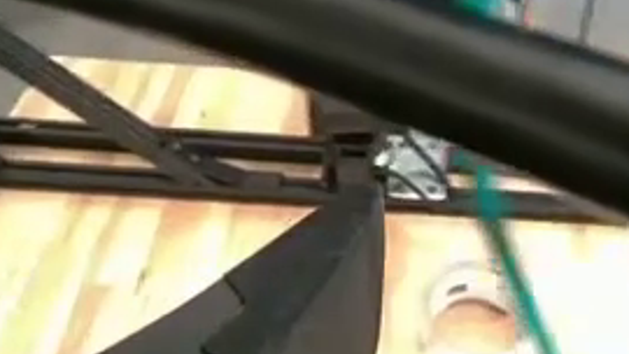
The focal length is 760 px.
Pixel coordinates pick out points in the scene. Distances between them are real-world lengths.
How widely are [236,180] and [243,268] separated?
2.123 ft

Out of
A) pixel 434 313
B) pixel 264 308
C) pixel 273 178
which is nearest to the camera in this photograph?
pixel 264 308

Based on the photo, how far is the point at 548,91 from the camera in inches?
1.72

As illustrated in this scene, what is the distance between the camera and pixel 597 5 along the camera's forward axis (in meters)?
2.32

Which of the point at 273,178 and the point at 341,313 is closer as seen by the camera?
the point at 341,313

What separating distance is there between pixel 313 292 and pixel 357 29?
0.109ft

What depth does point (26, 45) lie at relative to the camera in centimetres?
65.0

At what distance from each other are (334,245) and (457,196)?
25.00 inches

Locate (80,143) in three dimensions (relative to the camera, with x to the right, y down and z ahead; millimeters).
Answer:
(-221, -36, 778)

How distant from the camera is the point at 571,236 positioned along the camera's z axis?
68.3cm

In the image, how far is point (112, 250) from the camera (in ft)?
2.32

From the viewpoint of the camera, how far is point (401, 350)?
0.62 m

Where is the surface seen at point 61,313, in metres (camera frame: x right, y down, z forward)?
(-0.198, 0.106, 0.667)

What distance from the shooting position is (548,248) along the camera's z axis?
67.5 centimetres

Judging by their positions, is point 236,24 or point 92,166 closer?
point 236,24

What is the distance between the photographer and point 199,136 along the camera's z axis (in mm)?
769

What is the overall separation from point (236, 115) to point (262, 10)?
0.77 m

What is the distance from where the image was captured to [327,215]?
0.10 metres

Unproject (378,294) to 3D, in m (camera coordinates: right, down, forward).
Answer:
(0.009, 0.016, 0.103)

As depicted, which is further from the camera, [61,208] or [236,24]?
[61,208]

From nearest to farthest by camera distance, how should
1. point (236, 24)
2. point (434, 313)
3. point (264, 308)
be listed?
1. point (236, 24)
2. point (264, 308)
3. point (434, 313)

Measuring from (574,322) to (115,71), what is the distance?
55.5 centimetres

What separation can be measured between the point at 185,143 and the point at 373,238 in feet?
2.21
